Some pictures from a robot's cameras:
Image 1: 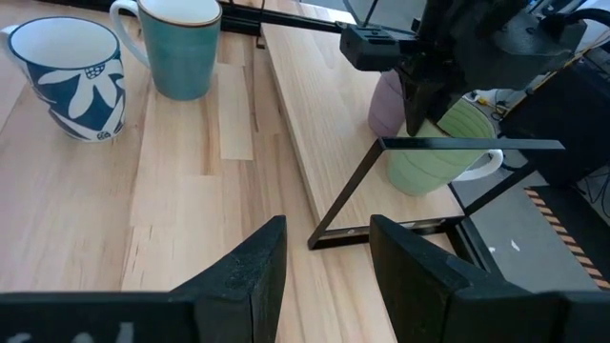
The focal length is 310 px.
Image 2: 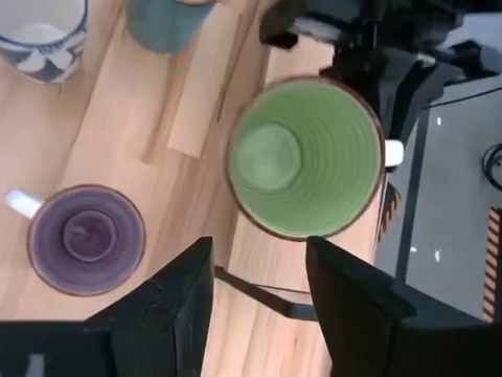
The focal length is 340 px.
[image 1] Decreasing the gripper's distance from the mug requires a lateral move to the left.
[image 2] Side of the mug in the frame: left.
